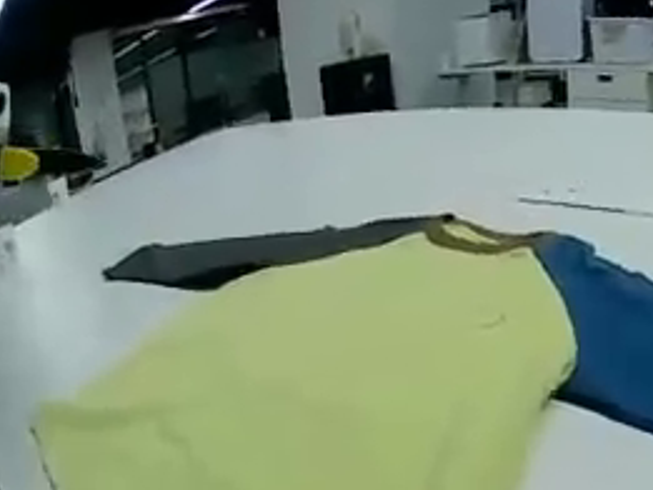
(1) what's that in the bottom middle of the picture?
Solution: it's the pale yellow body of a long-sleeved top.
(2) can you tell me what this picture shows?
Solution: a yellow top with one dark grey sleeve and one blue sleeve is spread out on a big white table, with shelves and a dark glassy area in the background.
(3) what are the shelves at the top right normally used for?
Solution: storing things
(4) is the spot at pixel (x=651, y=196) more distant from the lens than the spot at pixel (x=121, y=191)
Solution: no
(5) Would you say the spot at pixel (x=193, y=163) sits under 210 cm away from the camera?
Solution: yes
(6) Compute the depth of the spot at pixel (x=571, y=141) in camera coordinates. I need it in cm.
Solution: 75.9 cm
(7) how far is the spot at pixel (x=128, y=346) from the grey sleeve located at (x=248, y=256) in real life
I need it in cm.
Solution: 16.8 cm
